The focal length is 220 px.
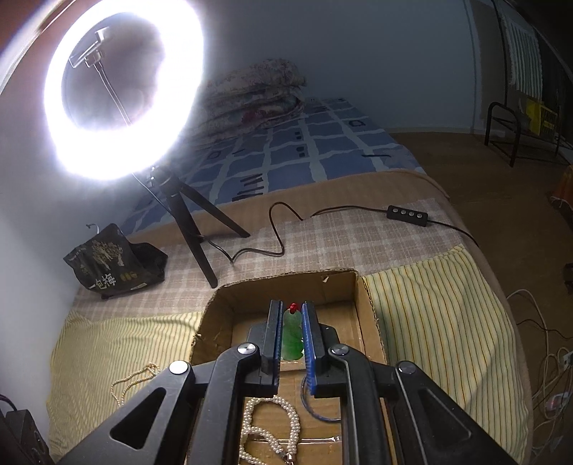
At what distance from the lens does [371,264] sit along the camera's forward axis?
0.284 metres

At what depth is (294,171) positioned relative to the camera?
1.784ft

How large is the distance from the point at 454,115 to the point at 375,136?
4.326 ft

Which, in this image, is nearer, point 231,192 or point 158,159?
point 158,159

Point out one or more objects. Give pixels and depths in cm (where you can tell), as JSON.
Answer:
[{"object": "black tripod", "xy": [190, 221], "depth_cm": 30.3}, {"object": "ring light", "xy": [118, 89]}, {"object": "green jade pendant", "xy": [292, 334], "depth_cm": 11.7}, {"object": "box", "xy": [365, 308], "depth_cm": 19.7}]

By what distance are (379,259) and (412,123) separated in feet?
5.120

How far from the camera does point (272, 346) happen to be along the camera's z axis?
83mm

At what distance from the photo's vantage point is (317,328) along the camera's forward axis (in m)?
0.094

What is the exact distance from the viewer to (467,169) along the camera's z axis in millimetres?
885

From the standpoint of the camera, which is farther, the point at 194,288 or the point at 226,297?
the point at 194,288

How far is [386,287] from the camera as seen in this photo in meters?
0.251

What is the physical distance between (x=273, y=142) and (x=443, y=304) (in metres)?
0.741

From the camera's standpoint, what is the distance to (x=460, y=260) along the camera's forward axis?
23.3cm

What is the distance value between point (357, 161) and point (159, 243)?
520 millimetres

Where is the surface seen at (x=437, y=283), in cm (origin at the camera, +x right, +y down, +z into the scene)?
(18.8, 4.4, 22.9)

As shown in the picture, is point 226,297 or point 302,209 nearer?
point 226,297

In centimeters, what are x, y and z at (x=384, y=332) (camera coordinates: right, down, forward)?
(10.7, 9.3, 21.5)

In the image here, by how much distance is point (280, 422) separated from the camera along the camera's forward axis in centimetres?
17.5
